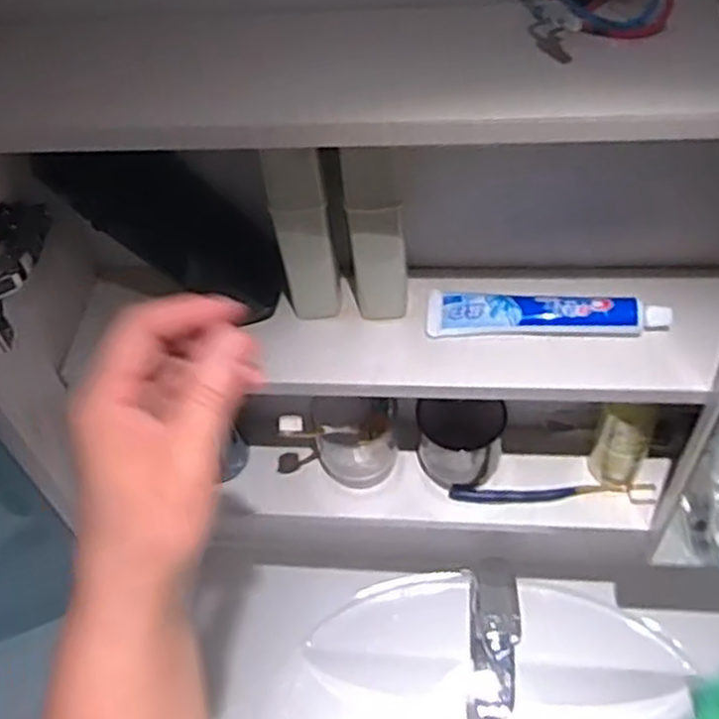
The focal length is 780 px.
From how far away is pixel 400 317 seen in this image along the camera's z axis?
0.61 m

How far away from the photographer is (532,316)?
0.59m

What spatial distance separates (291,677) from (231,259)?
66.2cm

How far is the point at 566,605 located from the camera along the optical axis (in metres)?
1.09

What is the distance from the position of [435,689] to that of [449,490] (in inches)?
19.57

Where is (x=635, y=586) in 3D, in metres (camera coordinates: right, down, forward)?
(0.358, 0.291, 1.058)

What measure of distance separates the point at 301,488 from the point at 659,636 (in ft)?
1.84

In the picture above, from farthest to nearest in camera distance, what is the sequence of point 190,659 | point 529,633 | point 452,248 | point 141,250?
1. point 529,633
2. point 452,248
3. point 141,250
4. point 190,659

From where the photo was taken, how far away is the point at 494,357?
58.9cm

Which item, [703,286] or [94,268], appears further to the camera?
[94,268]

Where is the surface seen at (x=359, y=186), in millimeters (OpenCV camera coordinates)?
(0, -117, 513)

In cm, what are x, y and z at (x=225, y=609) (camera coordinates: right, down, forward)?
(-17.4, 31.8, 103.4)

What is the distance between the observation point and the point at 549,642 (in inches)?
43.26

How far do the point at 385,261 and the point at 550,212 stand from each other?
14.2cm

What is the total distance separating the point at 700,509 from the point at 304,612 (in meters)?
0.55

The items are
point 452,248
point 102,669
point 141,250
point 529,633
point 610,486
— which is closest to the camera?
point 102,669

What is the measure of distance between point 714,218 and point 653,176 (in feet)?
0.17

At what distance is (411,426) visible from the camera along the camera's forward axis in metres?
0.75

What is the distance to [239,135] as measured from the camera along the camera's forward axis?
0.40 m

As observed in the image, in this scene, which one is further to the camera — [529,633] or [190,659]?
[529,633]

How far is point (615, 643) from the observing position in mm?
1073

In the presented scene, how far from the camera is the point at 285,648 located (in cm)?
106.4
